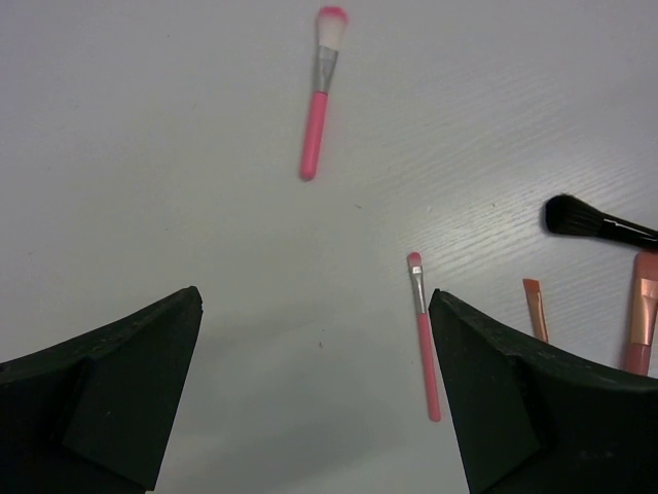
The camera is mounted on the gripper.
Check whether the end effector's approach axis comes within 0.36 in of the pink-handled brush at column 320, row 103. True or false?
Answer: false
What advance is still needed to bring the fingertips level with the pink-handled brush at column 320, row 103?
Answer: around 6.6 in
